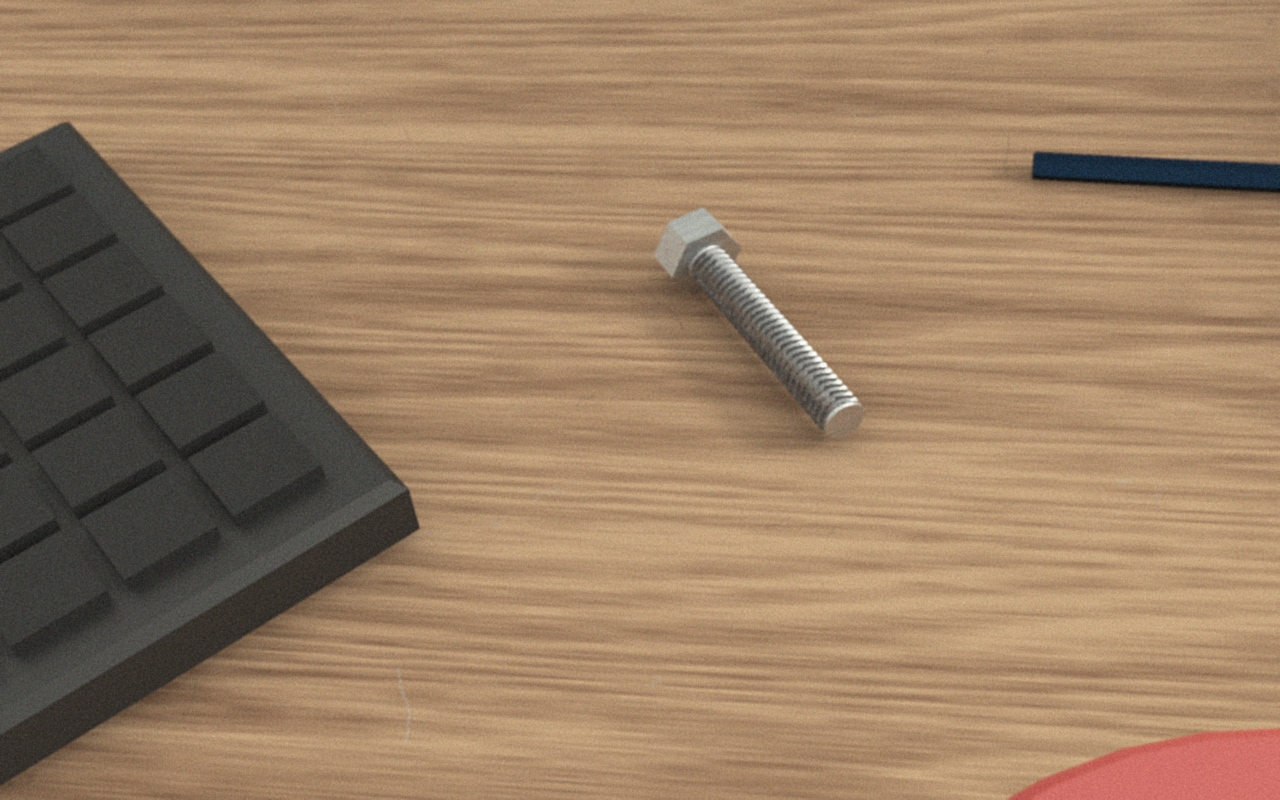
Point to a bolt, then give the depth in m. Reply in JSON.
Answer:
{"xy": [756, 318], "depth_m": 0.324}

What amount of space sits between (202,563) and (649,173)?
124mm

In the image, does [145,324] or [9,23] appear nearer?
[145,324]

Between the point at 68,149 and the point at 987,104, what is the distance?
0.593 feet

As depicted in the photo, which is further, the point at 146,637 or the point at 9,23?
the point at 9,23

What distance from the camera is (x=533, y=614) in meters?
0.30

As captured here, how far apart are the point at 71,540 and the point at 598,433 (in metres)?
0.09

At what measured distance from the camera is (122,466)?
0.30m

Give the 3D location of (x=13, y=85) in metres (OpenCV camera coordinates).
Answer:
(-0.136, -0.068, 0.410)

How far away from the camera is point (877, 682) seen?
28.1 cm

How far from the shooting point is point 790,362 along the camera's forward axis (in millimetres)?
316

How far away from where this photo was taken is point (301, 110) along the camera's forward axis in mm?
393

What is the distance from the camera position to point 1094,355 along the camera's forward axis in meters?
0.32

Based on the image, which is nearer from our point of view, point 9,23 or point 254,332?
point 254,332

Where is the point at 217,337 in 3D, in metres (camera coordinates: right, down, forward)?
(-0.073, -0.011, 0.327)

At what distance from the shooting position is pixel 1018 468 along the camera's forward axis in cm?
30.7

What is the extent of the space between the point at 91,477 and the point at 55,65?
14.6 cm

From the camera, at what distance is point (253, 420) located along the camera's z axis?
1.023 ft
